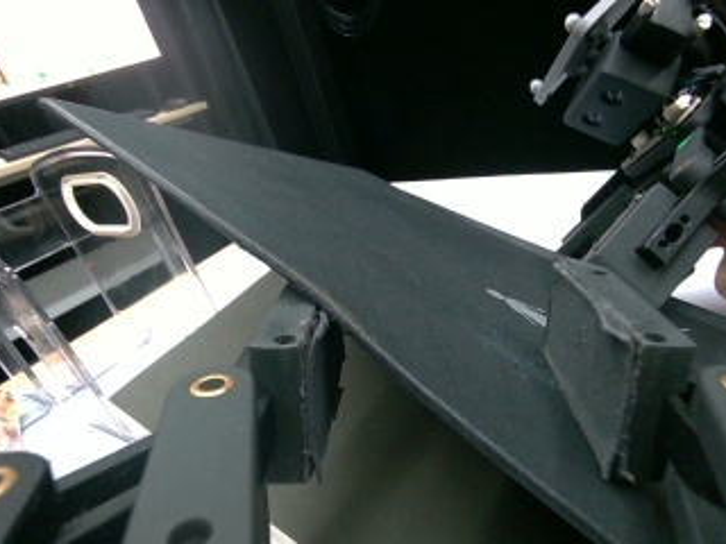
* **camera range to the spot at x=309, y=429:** 7.9 cm
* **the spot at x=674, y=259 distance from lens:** 19.7 cm
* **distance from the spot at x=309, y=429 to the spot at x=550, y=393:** 4.8 cm
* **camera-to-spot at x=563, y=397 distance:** 9.4 cm
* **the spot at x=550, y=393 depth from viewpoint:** 9.4 cm
